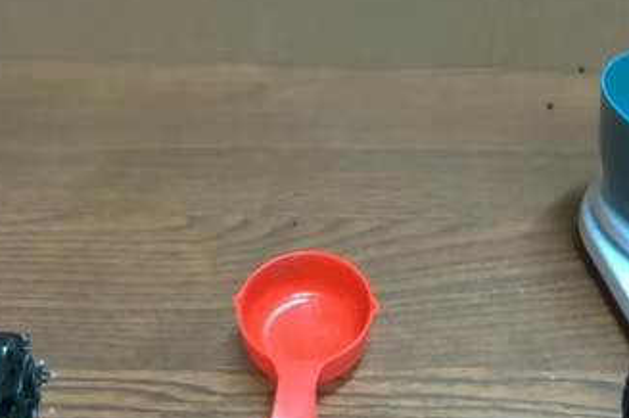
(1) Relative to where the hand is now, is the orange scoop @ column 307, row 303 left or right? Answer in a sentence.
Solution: With the gripper as reference, the orange scoop @ column 307, row 303 sits to the left.
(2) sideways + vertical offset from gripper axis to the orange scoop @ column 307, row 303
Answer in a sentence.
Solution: To line the gripper up with the orange scoop @ column 307, row 303 in its own frame, it should move 1.7 centimeters left and 14.0 centimeters down.
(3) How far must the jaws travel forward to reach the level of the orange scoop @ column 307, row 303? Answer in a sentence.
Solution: Only counting the approach direction, the orange scoop @ column 307, row 303 is forward of the fingertip plane by 18.1 centimeters.
